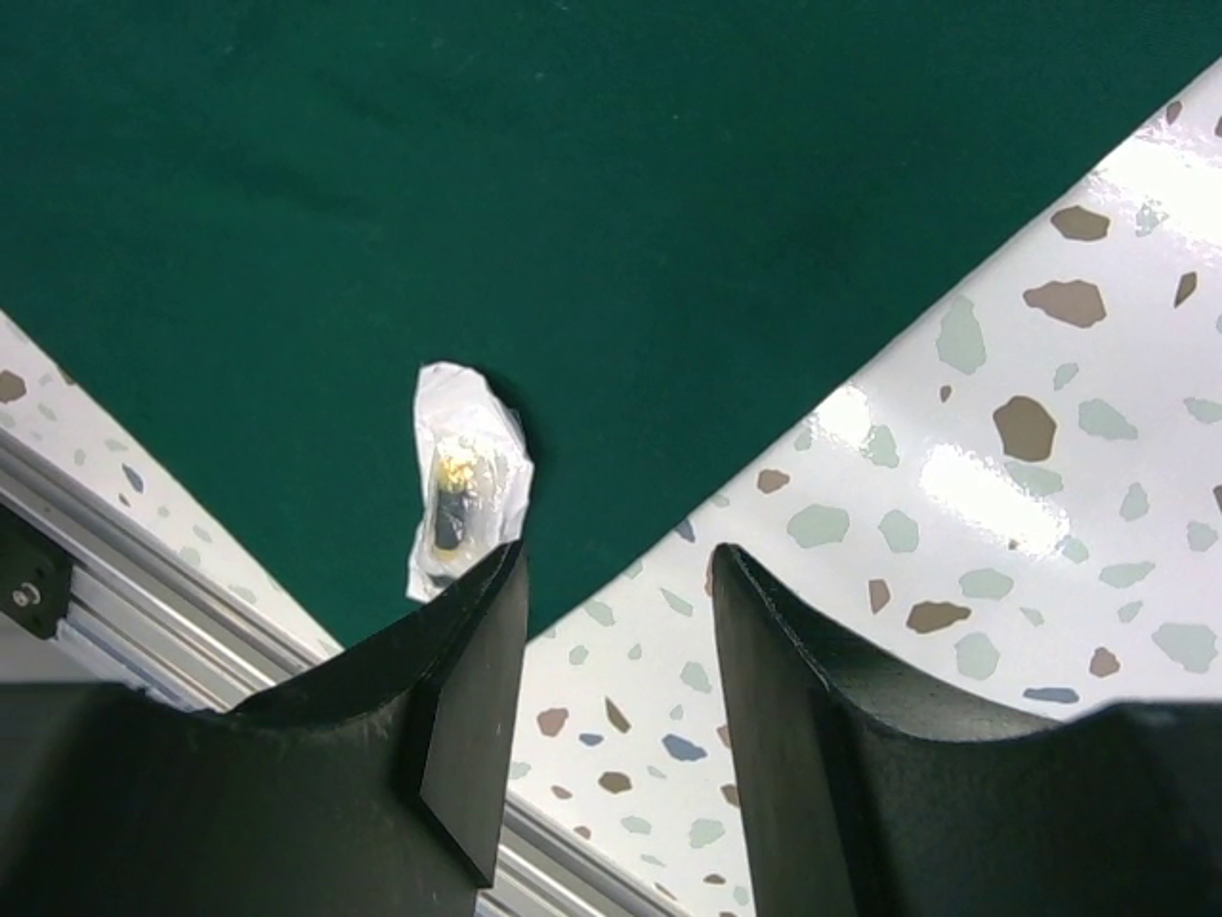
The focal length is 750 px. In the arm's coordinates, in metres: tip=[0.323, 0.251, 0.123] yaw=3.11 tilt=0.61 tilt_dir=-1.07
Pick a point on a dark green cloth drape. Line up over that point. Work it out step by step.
Dark green cloth drape: at (673, 211)
Where the gripper would land: (732, 413)
Error right in the image ≈ -0.020 m
Error up in the image ≈ 0.062 m
Image right, in the arm's axes = (cos(yaw), sin(yaw)) = (cos(3.11), sin(3.11)) = (-1.000, 0.032)
Image up, in the arm's axes = (-sin(yaw), cos(yaw)) = (-0.032, -1.000)
Move = error right × image right + error up × image up = -0.020 × (-1.000, 0.032) + 0.062 × (-0.032, -1.000) = (0.018, -0.063) m
Goal = tip + move = (0.323, 0.251) + (0.018, -0.063) = (0.341, 0.188) m
Length of the move = √(0.018² + (-0.063)²) = 0.066 m
Lined up already (within 0.02 m)? 0.066 ≥ 0.02, so no
